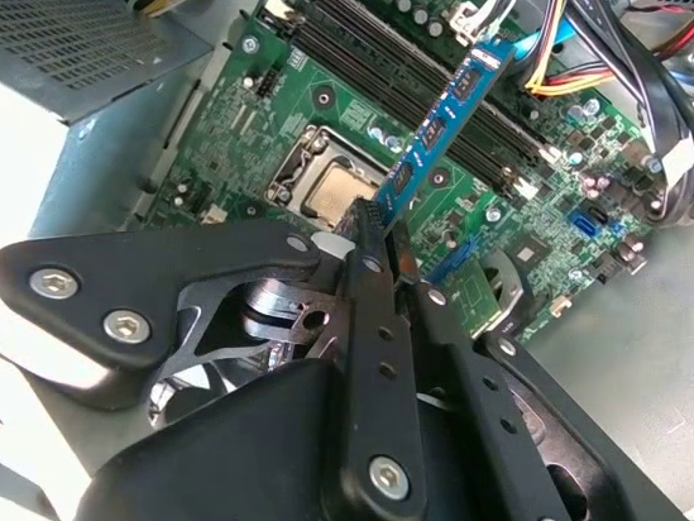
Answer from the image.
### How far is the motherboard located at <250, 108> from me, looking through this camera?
About 259 millimetres

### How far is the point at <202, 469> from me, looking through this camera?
About 62 millimetres

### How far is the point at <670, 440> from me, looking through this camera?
About 222 millimetres

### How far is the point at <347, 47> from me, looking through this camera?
About 239 millimetres

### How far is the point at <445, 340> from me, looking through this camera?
About 112 millimetres

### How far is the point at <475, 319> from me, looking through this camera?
About 242 millimetres

